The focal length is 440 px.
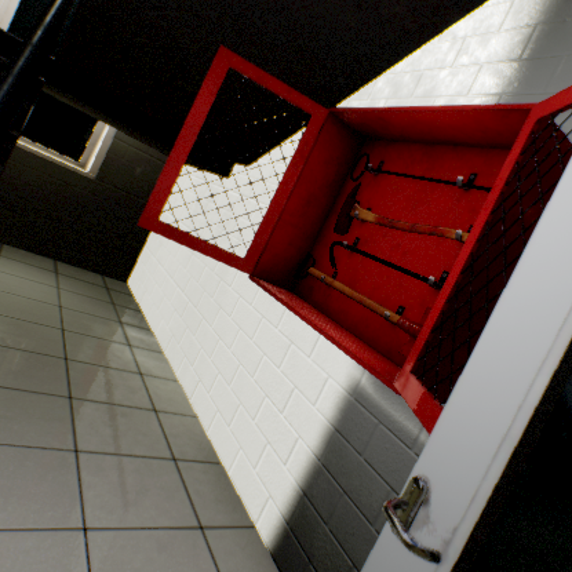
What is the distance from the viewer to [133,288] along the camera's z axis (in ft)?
17.6

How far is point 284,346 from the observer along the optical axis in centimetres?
254

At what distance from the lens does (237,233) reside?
3551 mm

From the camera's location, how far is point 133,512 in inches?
79.1

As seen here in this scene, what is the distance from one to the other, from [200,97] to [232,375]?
1.66 metres

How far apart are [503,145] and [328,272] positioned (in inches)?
42.6

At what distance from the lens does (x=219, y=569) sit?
1891mm

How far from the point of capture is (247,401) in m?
2.66

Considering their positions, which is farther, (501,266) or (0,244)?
(0,244)

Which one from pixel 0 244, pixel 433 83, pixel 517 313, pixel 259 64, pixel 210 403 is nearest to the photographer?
pixel 517 313

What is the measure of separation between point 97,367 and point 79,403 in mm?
533

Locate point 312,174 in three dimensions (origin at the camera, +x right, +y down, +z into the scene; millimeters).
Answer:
(158, -628, 2467)

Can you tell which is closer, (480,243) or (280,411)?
(480,243)

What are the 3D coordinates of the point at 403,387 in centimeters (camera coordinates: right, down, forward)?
(37, 31, 133)

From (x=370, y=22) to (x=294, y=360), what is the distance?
1.88 metres

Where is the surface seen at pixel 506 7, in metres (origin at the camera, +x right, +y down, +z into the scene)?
(1.05, -1.33, 1.98)

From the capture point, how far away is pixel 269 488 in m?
2.25

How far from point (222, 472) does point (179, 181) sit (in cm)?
367

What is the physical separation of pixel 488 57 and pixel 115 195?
14.3 ft

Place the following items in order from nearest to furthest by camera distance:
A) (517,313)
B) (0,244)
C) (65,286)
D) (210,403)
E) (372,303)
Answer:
(517,313)
(372,303)
(210,403)
(65,286)
(0,244)

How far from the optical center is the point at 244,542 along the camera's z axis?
2.11 meters

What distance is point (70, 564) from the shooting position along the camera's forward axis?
65.0 inches

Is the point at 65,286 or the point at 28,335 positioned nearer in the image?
the point at 28,335
